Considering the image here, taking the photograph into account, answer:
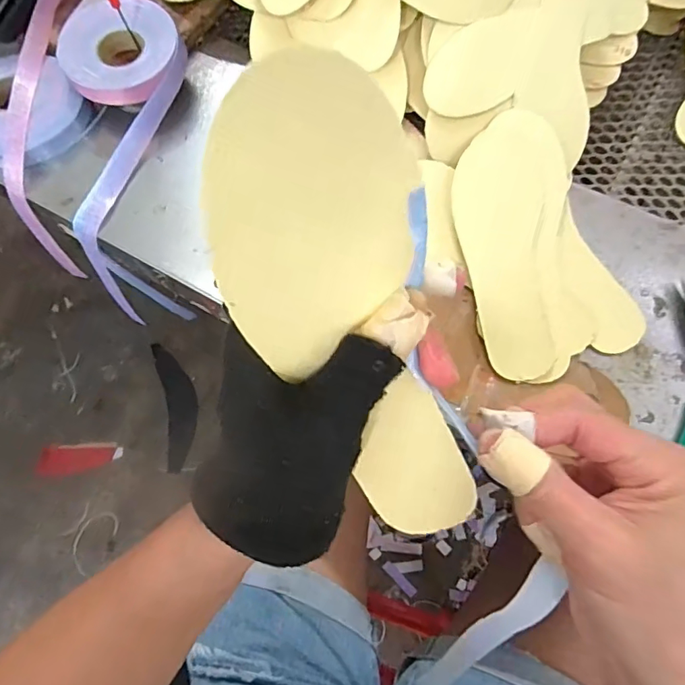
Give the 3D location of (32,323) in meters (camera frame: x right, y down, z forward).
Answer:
(-0.727, -0.043, 1.155)

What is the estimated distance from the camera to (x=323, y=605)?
42.9cm

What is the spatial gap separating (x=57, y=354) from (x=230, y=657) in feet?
3.131

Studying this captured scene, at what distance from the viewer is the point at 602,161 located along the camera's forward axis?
44.8cm

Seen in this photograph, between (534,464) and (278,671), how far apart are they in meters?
0.316

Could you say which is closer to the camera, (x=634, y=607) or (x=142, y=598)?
(x=634, y=607)

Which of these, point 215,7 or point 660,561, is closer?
point 660,561

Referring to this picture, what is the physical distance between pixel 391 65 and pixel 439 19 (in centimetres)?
5.1

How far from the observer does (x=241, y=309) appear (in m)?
0.154

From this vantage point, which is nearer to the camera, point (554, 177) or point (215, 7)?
point (554, 177)

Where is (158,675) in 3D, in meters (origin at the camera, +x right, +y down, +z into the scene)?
(-0.088, 0.159, 0.236)

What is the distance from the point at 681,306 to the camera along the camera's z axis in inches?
14.31

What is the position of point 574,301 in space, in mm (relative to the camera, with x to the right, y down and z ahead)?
(168, -30, 358)

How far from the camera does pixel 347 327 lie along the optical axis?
0.172 metres

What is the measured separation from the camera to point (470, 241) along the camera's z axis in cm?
37.3

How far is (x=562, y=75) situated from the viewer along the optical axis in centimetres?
41.2

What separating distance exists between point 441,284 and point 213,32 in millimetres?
465

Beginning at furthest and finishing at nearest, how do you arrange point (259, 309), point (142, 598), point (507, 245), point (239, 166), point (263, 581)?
point (263, 581) > point (507, 245) > point (142, 598) > point (259, 309) > point (239, 166)

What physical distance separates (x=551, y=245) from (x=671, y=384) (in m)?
0.129

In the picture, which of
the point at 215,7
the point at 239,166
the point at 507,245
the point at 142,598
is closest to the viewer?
the point at 239,166

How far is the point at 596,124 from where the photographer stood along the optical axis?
0.465 meters

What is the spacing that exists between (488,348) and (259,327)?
230 millimetres

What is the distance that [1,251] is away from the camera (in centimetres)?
121.5
